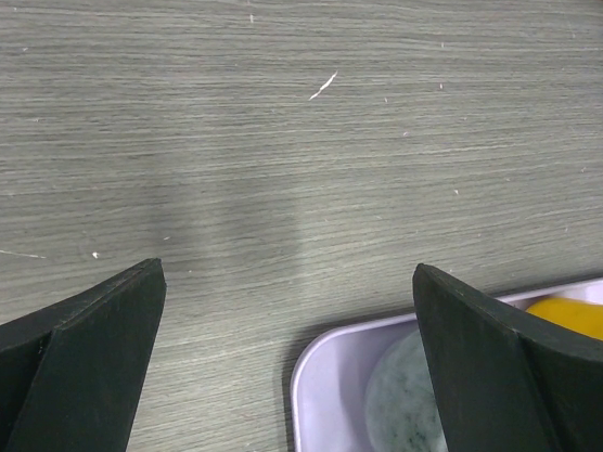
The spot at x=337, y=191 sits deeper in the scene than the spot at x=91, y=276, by 42 mm.
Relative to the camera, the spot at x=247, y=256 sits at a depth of 242 mm.
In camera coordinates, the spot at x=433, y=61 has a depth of 277 mm.
